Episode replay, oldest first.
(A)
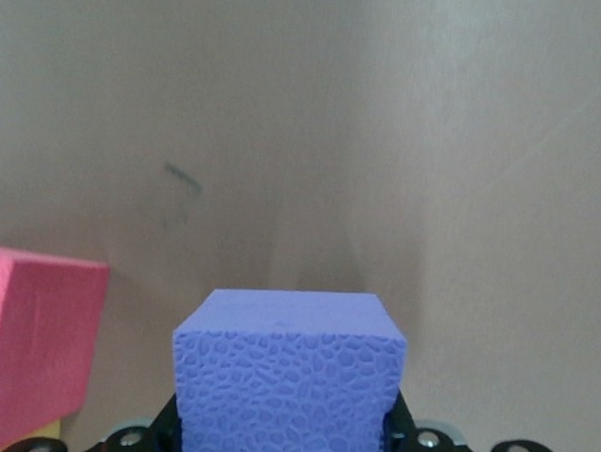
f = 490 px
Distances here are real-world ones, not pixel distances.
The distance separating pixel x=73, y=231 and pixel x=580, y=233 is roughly 21.3 cm.
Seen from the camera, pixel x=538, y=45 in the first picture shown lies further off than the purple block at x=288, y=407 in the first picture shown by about 7.6 cm.
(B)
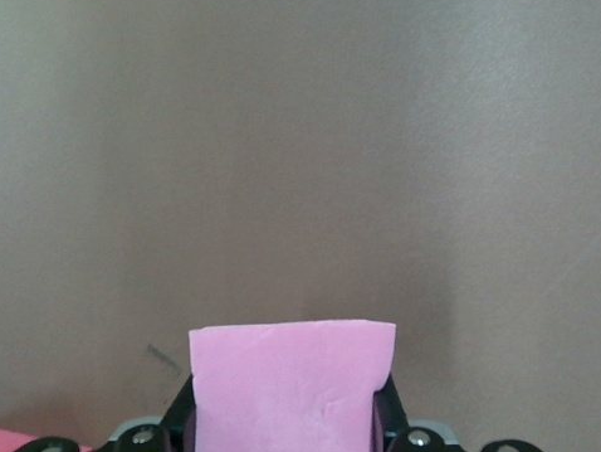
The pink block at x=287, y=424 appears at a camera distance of 13.7 cm.
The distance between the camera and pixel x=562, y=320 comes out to 19.3 cm.
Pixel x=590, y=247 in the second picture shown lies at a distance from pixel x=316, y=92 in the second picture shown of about 14.0 cm.
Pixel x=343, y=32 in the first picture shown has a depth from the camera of 21.1 cm.
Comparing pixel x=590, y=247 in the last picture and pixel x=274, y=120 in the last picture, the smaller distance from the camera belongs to pixel x=590, y=247 in the last picture.
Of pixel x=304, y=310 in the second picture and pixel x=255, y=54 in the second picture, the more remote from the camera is pixel x=255, y=54 in the second picture.
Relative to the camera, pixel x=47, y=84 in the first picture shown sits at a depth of 22.0 cm.
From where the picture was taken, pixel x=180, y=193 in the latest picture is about 23.5 cm away.
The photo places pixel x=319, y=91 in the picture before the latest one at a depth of 20.9 cm.
